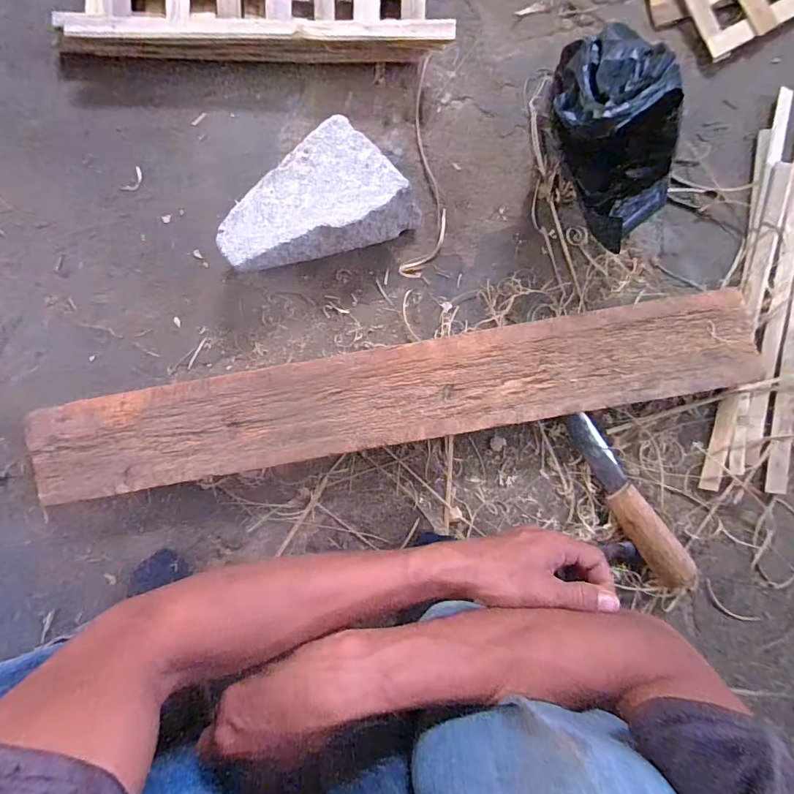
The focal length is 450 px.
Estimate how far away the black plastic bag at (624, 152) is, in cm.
43.7
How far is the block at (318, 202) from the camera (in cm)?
50.8
